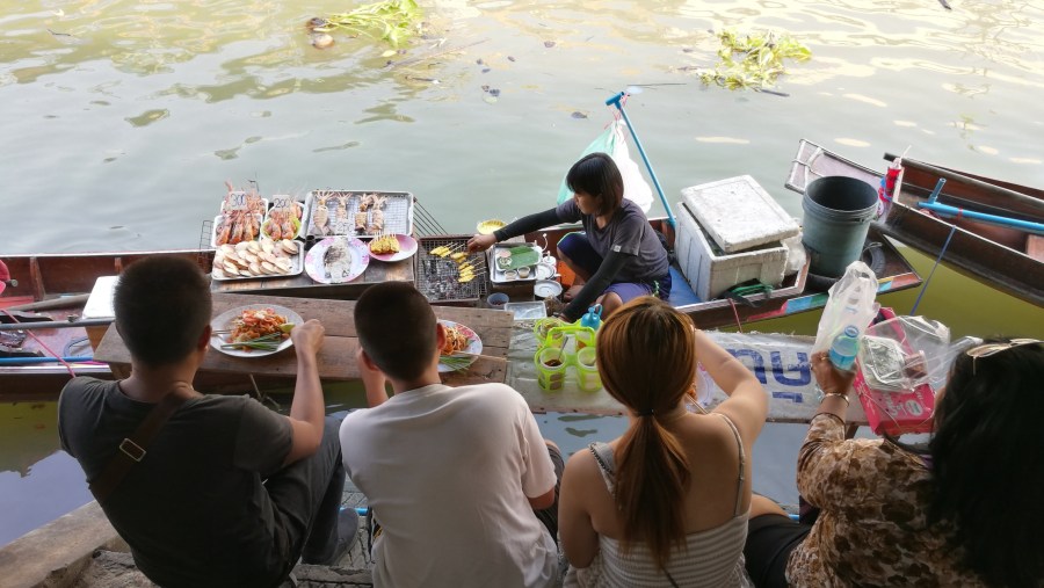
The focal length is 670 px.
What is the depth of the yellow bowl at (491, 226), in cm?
558.2
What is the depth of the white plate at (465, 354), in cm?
306.8
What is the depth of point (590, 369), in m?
2.992
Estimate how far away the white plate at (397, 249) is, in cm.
501.2
